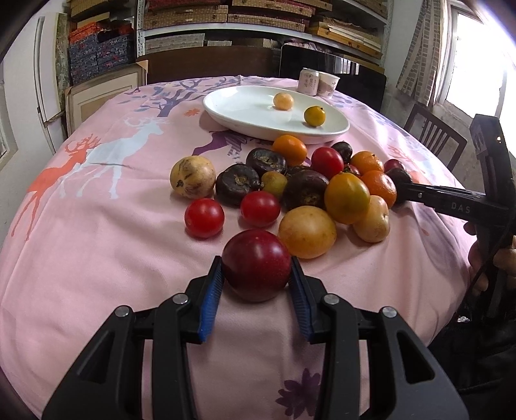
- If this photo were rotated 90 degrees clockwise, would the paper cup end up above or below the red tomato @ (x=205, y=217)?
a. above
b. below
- b
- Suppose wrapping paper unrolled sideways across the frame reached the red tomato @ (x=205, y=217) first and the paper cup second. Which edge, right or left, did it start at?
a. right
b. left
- b
